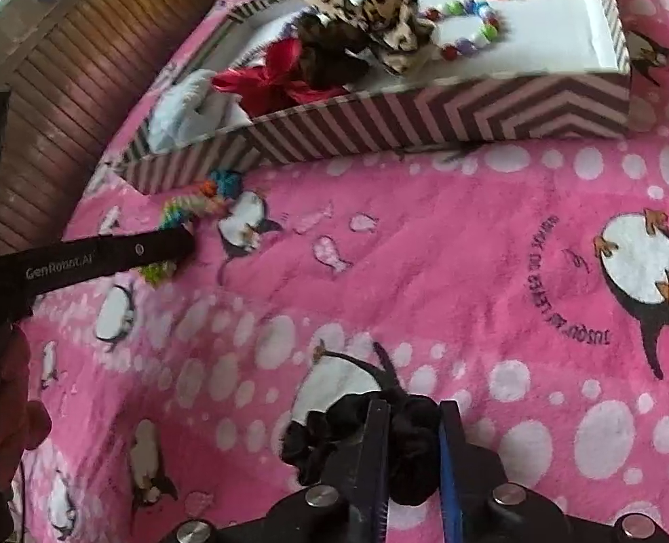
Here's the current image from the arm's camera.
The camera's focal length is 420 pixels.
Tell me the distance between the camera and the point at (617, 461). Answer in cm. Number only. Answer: 9.1
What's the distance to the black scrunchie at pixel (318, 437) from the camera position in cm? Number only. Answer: 13.2
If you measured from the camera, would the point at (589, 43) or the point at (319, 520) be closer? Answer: point at (319, 520)
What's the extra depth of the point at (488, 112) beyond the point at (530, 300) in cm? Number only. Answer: 2.3
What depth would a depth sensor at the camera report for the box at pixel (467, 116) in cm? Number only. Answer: 15.7
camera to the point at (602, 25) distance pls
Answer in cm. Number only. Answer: 15.8
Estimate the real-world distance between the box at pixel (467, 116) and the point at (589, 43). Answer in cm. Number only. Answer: 9.9
